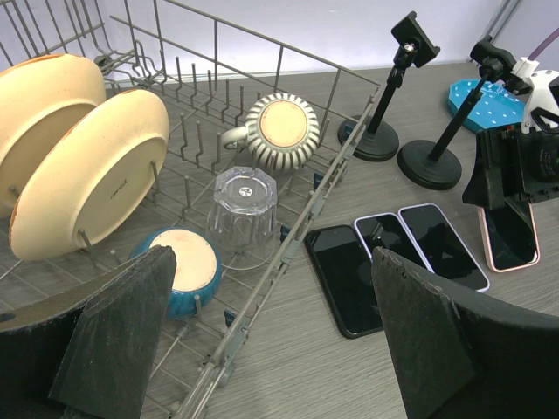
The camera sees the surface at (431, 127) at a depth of 0.674 metres.
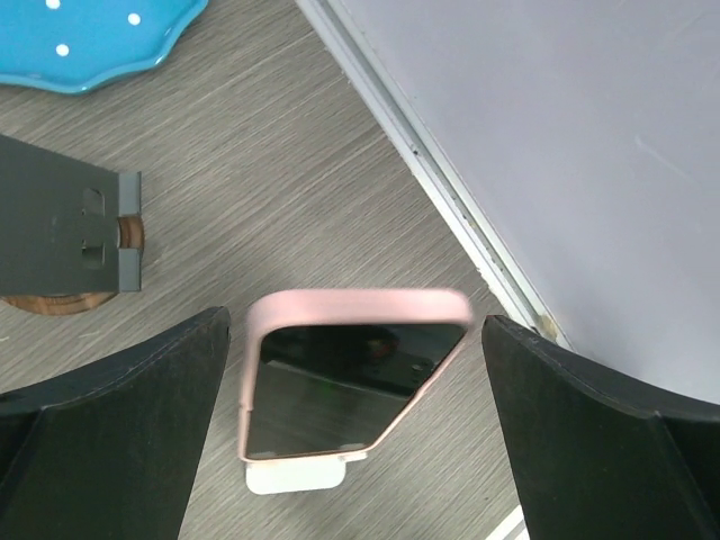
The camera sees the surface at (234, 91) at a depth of 0.299 metres.
